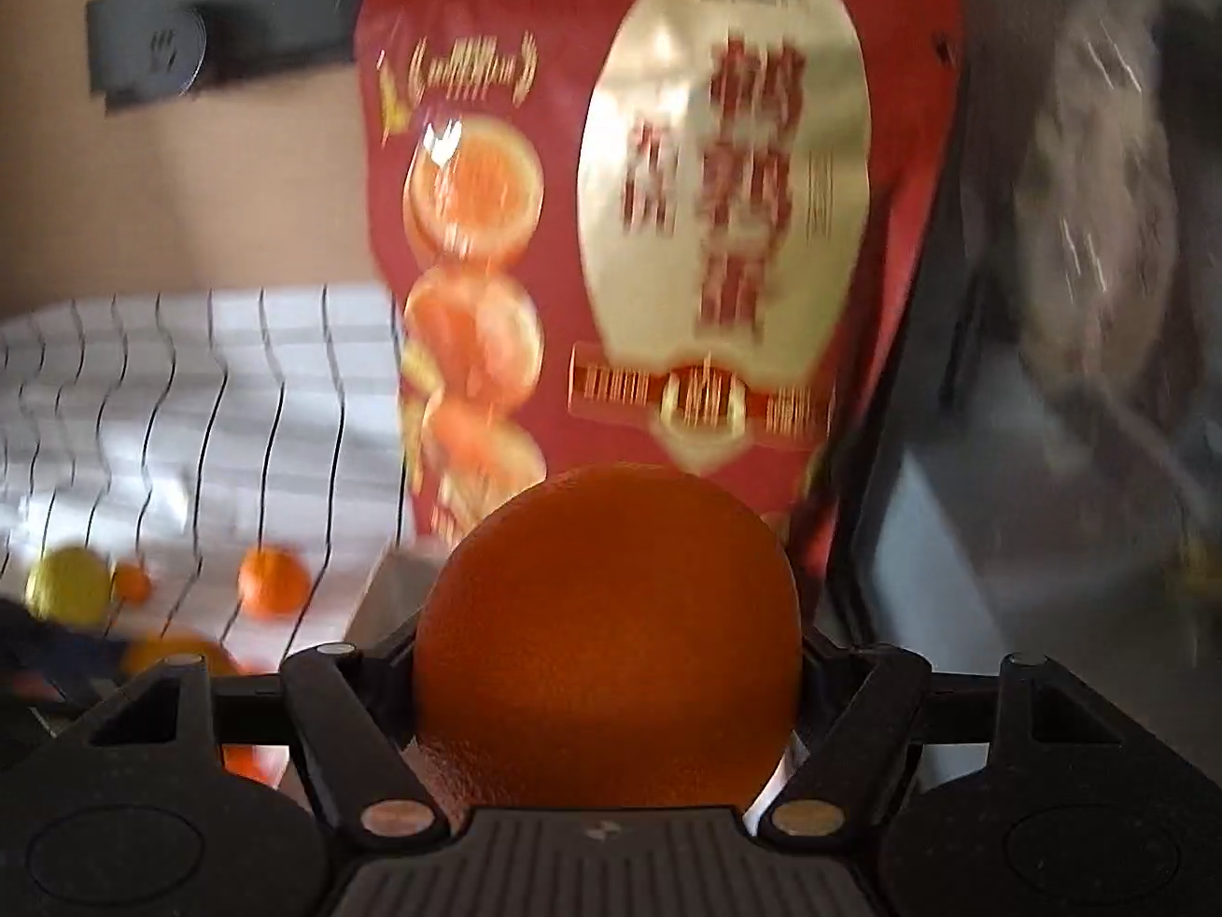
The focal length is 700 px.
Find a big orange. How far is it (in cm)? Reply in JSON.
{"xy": [608, 647], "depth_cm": 8.3}
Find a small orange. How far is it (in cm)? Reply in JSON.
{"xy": [271, 576], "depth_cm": 37.0}
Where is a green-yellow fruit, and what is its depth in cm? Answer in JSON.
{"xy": [69, 588], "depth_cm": 33.3}
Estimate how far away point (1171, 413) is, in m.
0.171
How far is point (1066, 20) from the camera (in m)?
0.175
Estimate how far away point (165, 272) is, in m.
0.408
